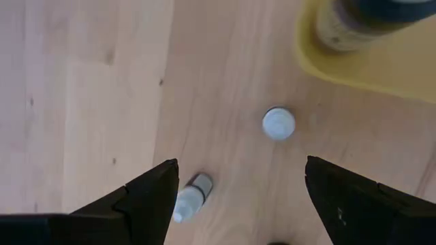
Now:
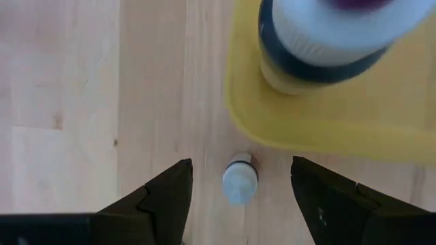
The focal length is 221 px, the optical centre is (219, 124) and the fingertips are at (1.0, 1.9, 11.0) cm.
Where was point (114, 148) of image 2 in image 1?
[159, 87]
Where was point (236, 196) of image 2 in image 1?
[272, 136]
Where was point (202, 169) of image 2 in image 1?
[241, 114]
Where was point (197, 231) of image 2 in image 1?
[225, 170]
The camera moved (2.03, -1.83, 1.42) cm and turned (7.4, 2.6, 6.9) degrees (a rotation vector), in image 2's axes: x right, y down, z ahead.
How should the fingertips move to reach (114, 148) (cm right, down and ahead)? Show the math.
Match in image 1: (159, 87)
Lens distortion: small
With the camera's turn undone = (159, 87) rotated by (-7.4, -2.6, -6.9) degrees = (147, 124)
Disparity in x = 147 - 114 = 33 px
Pixels from centre = 147 - 219 = -72 px
Depth = (focal length * move right - pixels from centre * move ahead) / disparity = (221 * 2.03 - (-72) * 1.42) / 33 = (448.63 - (-102.24)) / 33 = 550.87 / 33 = 16.7 cm
Right of the camera = (x - centre x) * depth / focal length = (114 - 219) * 16.7 / 221 = -7.9 cm
Down from the camera = (y - centre y) * depth / focal length = (148 - 124) * 16.7 / 221 = 1.8 cm
From the fingertips = (right, down, depth) - fingertips = (-7.9, 1.8, 16.7) - (1.0, 1.9, 11.0) = (-8.9, -0.1, 5.7) cm
Would closing now pinch that exact spot? no
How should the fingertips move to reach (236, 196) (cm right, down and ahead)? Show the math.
Match in image 1: (272, 136)
Lens distortion: small
With the camera's turn undone = (272, 136) rotated by (-7.4, -2.6, -6.9) degrees = (265, 159)
Disparity in y = 159 - 196 = -37 px
Pixels from centre = 159 - 124 = 35 px
Depth = (focal length * move down - pixels from centre * move ahead) / disparity = (221 * (-1.83) - 35 * 1.42) / (-37) = (-404.43 - 49.7) / (-37) = -454.13 / (-37) = 12.3 cm
Right of the camera = (x - centre x) * depth / focal length = (236 - 219) * 12.3 / 221 = 0.9 cm
Down from the camera = (y - centre y) * depth / focal length = (196 - 124) * 12.3 / 221 = 4.0 cm
From the fingertips = (right, down, depth) - fingertips = (0.9, 4.0, 12.3) - (1.0, 1.9, 11.0) = (-0.1, 2.1, 1.3) cm
Would closing now pinch that exact spot? no
